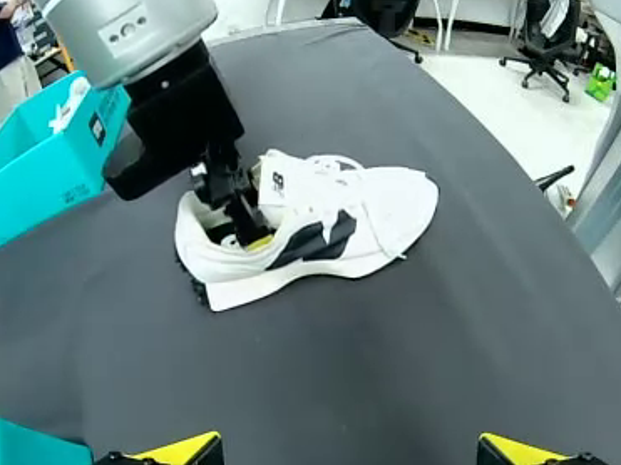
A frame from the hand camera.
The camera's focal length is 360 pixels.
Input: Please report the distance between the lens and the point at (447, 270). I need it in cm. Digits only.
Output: 37.2
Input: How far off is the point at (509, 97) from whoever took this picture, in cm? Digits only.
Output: 215.5
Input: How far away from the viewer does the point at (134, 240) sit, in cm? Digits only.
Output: 44.1
